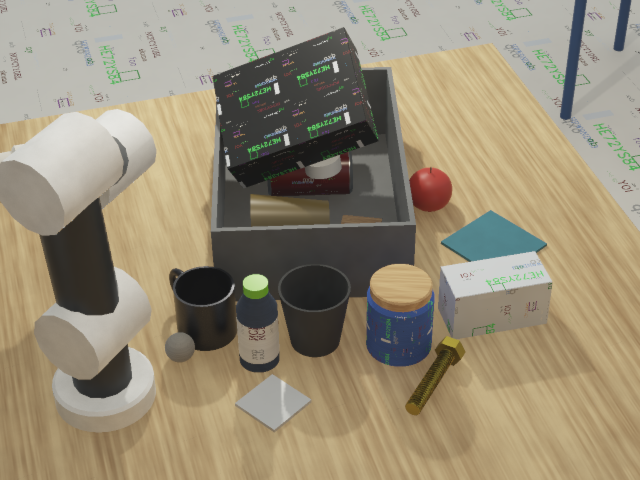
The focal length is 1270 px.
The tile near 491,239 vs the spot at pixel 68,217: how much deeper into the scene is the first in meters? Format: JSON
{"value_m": 0.46}
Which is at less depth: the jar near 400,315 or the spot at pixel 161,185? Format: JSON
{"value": "jar near 400,315"}
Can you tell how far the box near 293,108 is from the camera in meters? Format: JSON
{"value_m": 1.74}
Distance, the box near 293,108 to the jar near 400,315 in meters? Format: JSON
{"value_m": 0.37}
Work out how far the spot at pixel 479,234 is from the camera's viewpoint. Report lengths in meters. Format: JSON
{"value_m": 1.78}
